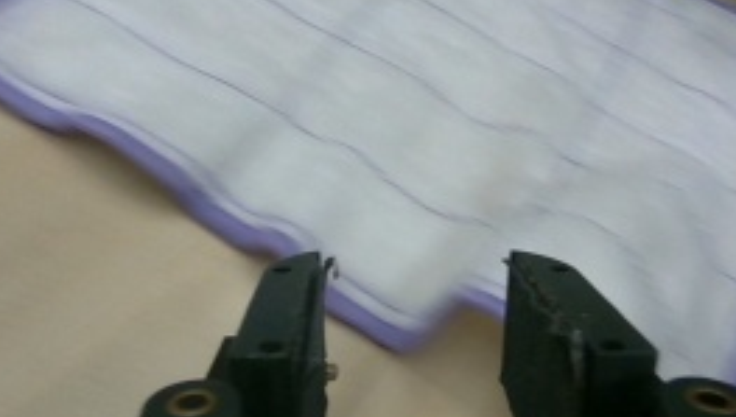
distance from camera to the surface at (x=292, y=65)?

It's roughly 205 mm from the lens.

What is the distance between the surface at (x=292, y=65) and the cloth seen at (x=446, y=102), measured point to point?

Roughly 54 mm in a straight line.

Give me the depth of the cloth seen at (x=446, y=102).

Approximately 217 mm.

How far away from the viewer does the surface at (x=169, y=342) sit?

138 mm.

